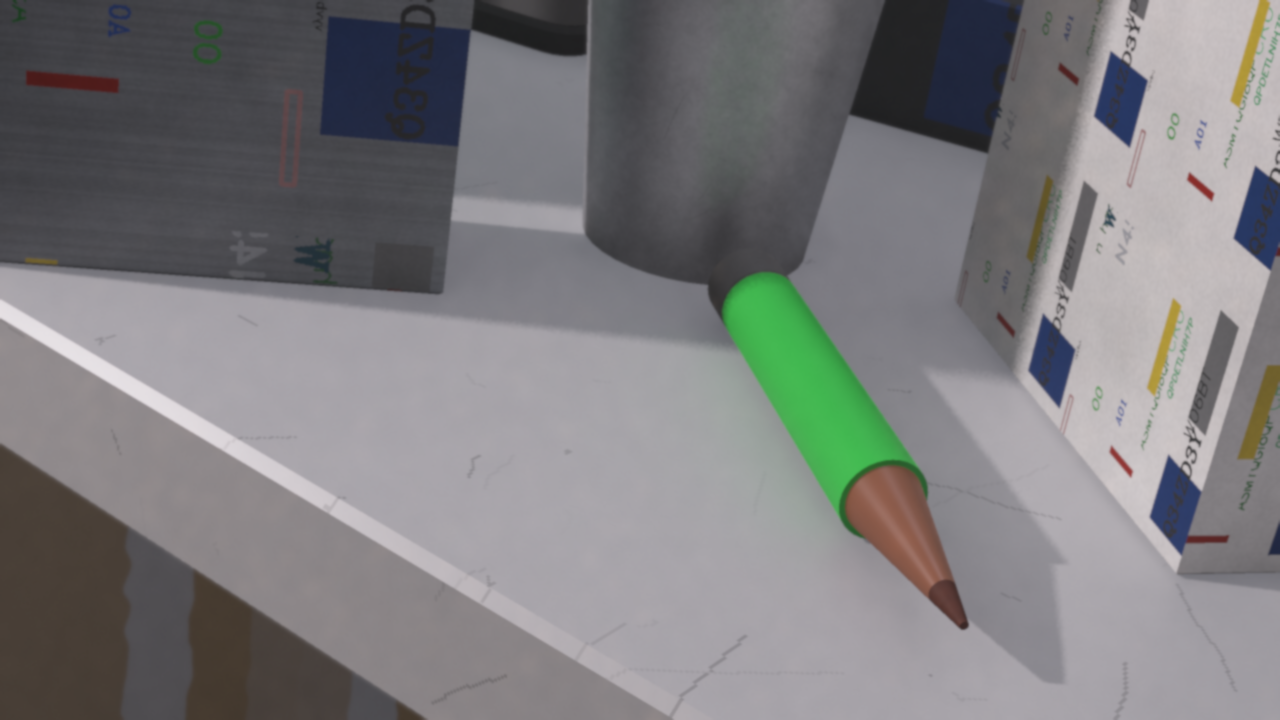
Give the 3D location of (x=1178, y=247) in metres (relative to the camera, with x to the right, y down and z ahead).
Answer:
(0.089, -0.019, 0.331)

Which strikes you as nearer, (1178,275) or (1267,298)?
(1267,298)

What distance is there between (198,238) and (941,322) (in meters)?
0.148

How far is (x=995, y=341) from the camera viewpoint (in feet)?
1.300

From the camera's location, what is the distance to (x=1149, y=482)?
13.33 inches

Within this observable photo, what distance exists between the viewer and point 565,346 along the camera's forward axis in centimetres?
37.4

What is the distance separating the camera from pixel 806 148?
397mm

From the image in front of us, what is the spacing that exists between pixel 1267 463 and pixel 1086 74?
3.20 inches

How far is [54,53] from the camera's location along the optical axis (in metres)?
0.353

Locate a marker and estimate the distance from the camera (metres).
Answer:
(833, 422), 0.332 metres

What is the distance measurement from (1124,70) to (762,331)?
0.078m

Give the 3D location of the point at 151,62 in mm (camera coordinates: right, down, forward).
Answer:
(-87, -53, 356)

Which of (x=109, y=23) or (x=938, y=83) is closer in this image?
(x=109, y=23)

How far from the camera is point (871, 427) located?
12.96 inches

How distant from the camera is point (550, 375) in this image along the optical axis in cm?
36.3

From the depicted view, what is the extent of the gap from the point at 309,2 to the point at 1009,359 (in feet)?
0.490

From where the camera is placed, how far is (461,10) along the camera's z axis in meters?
0.359

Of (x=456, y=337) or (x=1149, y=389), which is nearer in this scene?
(x=1149, y=389)
